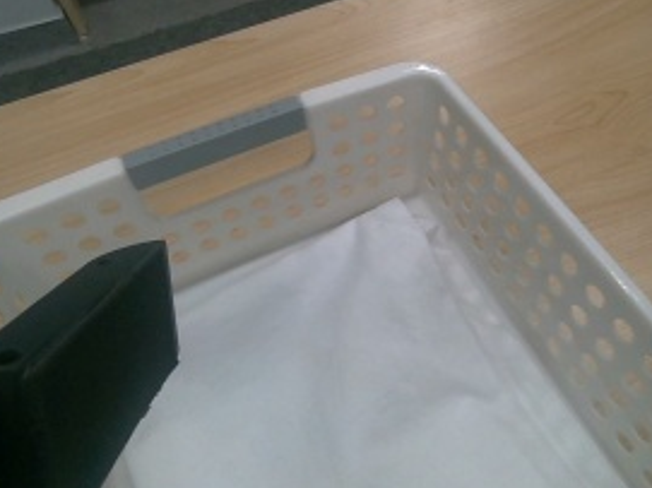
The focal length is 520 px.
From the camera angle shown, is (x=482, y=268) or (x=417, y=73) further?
(x=482, y=268)

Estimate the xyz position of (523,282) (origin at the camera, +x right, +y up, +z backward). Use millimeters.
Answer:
(87, -17, -226)

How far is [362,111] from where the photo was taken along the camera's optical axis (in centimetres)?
24.0

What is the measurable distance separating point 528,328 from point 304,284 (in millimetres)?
104

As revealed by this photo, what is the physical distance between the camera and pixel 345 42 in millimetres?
379

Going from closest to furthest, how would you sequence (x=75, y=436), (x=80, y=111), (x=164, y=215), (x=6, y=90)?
1. (x=75, y=436)
2. (x=164, y=215)
3. (x=80, y=111)
4. (x=6, y=90)

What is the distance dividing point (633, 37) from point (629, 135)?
0.340ft

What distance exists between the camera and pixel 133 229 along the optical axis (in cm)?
23.6

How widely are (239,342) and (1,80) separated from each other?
4.529 ft

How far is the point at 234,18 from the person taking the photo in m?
1.378

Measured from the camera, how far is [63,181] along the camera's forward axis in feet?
0.703

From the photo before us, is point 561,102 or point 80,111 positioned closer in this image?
point 561,102

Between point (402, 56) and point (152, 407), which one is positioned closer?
point (152, 407)

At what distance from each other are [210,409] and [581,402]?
15.6cm

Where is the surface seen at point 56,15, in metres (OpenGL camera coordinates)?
(-0.667, 0.569, -1.316)

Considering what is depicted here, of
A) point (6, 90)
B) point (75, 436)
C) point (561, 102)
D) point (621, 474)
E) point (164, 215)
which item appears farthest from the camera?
point (6, 90)

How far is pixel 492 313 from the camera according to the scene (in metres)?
0.252

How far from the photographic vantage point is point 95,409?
7.2cm

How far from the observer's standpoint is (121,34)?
1373mm

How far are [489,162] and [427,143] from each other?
5.2cm

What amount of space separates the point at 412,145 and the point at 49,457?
0.229 meters

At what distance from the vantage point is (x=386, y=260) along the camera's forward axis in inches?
9.42

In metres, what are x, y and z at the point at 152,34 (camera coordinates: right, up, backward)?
(-0.447, 0.544, -1.364)
